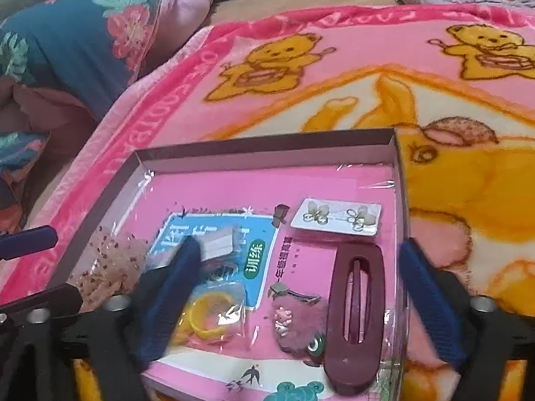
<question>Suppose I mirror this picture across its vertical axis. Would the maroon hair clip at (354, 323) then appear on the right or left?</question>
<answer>left</answer>
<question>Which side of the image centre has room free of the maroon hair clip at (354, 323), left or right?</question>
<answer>left</answer>
